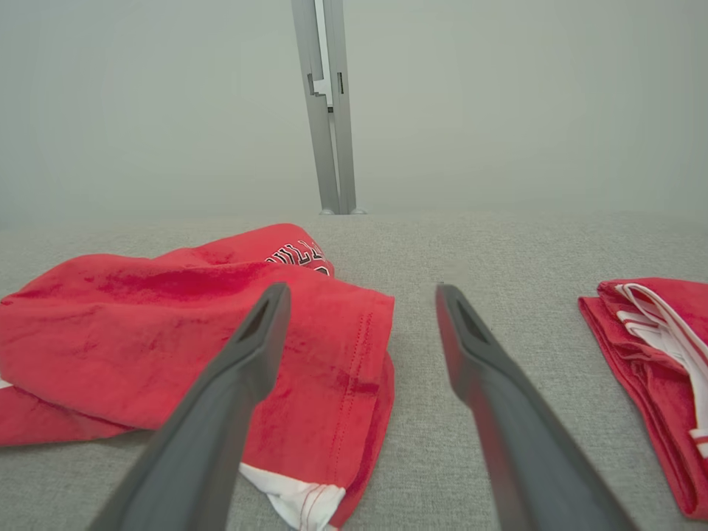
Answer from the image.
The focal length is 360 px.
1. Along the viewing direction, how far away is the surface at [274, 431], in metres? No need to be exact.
0.20 m
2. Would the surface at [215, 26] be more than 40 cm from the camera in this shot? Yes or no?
Yes
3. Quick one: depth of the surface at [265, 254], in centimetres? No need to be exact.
29 cm
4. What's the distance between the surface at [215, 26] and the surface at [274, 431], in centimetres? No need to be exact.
69 cm
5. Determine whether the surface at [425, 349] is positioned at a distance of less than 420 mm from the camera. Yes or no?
Yes
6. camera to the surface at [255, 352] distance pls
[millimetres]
83 mm
